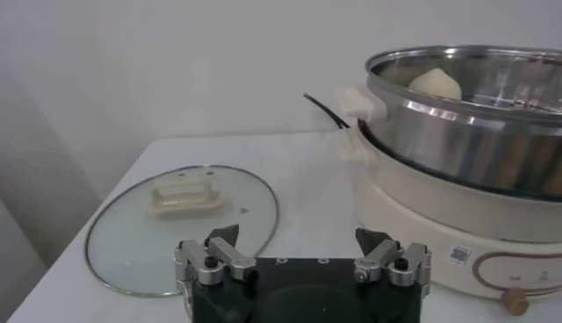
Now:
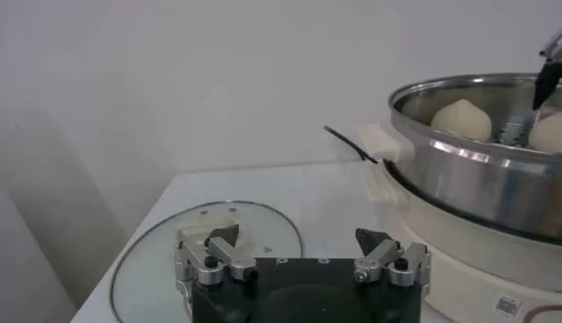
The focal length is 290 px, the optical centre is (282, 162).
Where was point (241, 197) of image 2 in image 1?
[219, 162]
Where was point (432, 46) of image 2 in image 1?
[412, 17]
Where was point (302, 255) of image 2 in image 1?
[278, 216]
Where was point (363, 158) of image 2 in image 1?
[339, 125]
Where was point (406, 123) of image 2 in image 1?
[381, 85]
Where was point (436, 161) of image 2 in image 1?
[408, 120]
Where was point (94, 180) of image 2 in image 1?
[64, 143]
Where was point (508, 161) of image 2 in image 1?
[473, 118]
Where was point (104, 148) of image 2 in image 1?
[74, 109]
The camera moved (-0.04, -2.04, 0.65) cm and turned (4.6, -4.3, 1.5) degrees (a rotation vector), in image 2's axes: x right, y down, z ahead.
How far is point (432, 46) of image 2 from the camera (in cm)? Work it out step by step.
In image 1: (412, 17)
Lens distortion: small
Corrected for the turn = (412, 17) rotated by (-4.6, 4.3, -1.5) degrees = (430, 37)
Disparity in y = 37 - 46 = -9 px, too small to triangulate
Estimated depth ≈ 54.0 cm
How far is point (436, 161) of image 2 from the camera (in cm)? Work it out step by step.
In image 1: (408, 120)
Lens distortion: small
Corrected for the turn = (408, 120) rotated by (-4.6, 4.3, -1.5) degrees = (433, 139)
Disparity in y = 139 - 161 = -22 px
Pixels from centre = 139 - 162 = -23 px
Depth = (focal length × move down - pixels from centre × move ahead) / disparity = (290 × (-2.04) - (-23) × 0.65) / (-22) = (-591.6 - (-14.95)) / (-22) = -576.65 / (-22) = 26.2 cm
